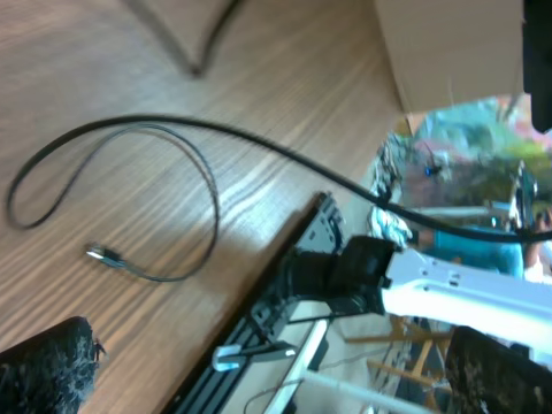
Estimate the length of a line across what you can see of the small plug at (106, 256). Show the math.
Real size ≈ 3.8 cm
Endpoints: (86, 246), (124, 265)
Apparent size = √((124 - 86)² + (265 - 246)²) = 42 px
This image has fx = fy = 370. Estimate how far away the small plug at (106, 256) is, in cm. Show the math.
Distance = focal length × real size / apparent size = 370 × 3.8 / 42 = 33.5 cm
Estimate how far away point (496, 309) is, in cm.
34.3
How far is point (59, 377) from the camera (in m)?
0.081
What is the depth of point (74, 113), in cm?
32.3
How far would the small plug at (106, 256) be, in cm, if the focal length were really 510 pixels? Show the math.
Distance = focal length × real size / apparent size = 510 × 3.8 / 42 = 46.1 cm
